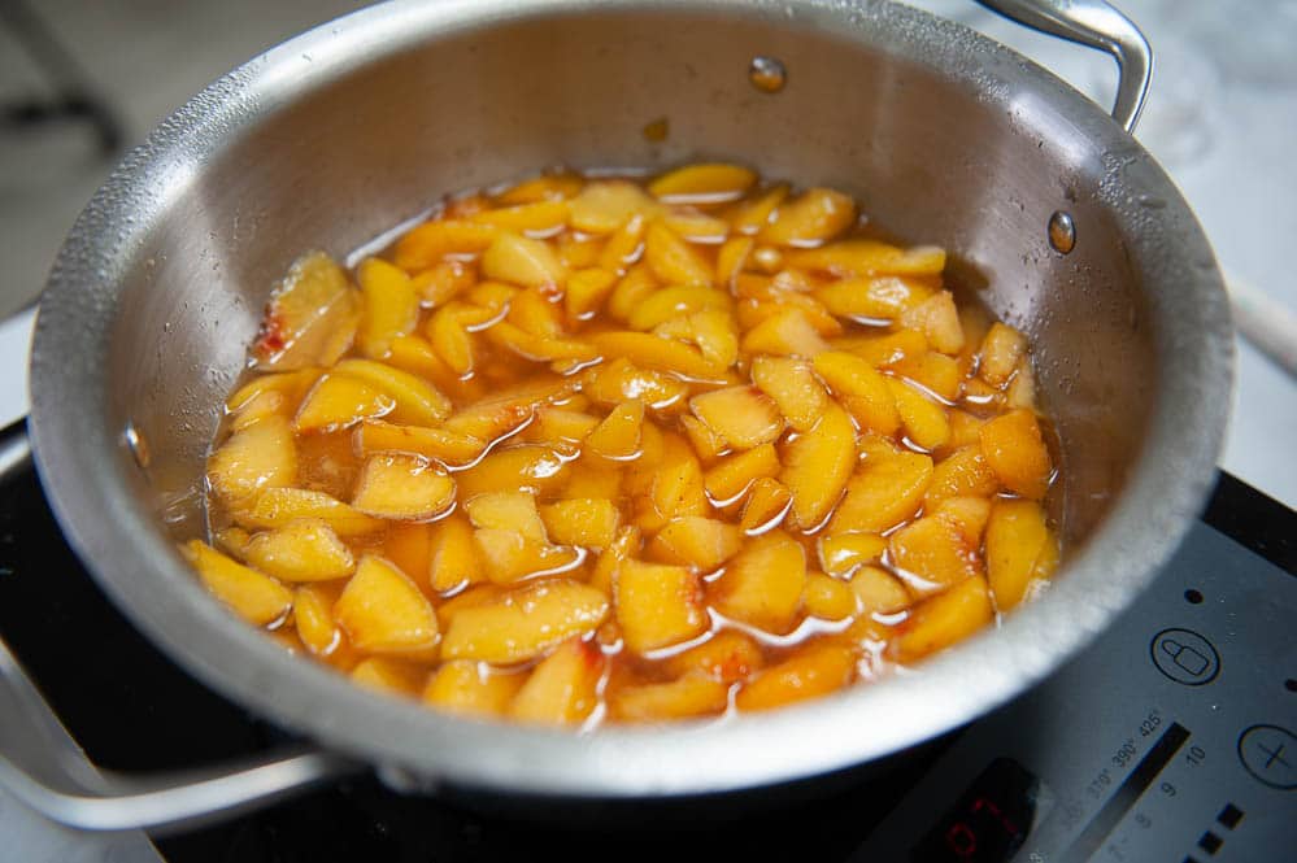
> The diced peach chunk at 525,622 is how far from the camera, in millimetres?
Approx. 384 mm.
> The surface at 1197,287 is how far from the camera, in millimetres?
Approx. 359 mm.
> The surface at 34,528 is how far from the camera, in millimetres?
Approx. 425 mm.
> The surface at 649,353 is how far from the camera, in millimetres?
Approx. 459 mm.
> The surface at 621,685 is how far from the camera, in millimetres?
Approx. 379 mm.
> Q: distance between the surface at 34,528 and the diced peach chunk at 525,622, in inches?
Approx. 5.8 in.
